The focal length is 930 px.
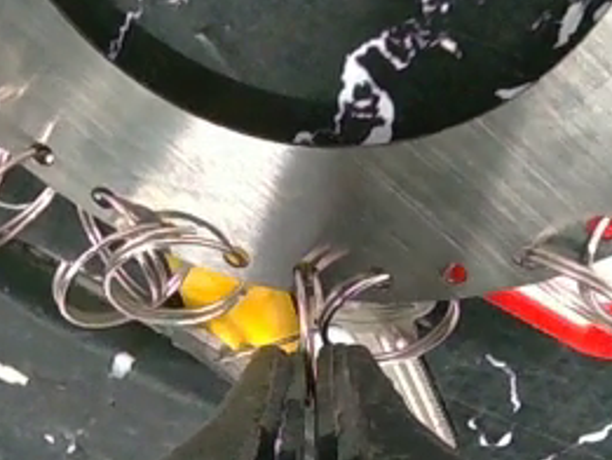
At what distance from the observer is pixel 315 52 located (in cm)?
13.1

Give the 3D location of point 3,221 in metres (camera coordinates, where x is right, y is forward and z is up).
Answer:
(-0.054, 0.168, 0.001)

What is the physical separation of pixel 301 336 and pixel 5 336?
0.242 ft

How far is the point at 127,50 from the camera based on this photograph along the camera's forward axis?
0.139 m

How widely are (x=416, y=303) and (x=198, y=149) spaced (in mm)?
42

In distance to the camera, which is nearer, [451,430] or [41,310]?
[451,430]

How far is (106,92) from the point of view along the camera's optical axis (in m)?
0.139

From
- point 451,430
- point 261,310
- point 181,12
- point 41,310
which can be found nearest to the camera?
point 451,430

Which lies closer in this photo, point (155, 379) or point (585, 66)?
point (585, 66)

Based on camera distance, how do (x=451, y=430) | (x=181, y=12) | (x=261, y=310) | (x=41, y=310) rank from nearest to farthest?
1. (x=451, y=430)
2. (x=181, y=12)
3. (x=261, y=310)
4. (x=41, y=310)

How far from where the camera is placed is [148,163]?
14.4 cm

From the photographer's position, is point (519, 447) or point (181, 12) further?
point (519, 447)

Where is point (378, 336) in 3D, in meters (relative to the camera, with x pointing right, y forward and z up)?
(0.012, 0.155, -0.018)

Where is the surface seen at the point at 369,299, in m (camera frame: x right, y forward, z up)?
(0.010, 0.147, -0.011)

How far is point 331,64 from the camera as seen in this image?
0.431ft

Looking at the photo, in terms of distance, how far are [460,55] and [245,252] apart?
0.048 metres

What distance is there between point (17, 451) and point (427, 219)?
0.127m

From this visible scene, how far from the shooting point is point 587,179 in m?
0.124

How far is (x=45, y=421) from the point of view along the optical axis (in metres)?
0.205

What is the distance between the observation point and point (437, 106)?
13.1 cm

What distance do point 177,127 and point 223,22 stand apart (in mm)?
18

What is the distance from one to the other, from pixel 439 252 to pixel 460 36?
33 mm

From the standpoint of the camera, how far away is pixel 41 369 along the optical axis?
0.195 meters
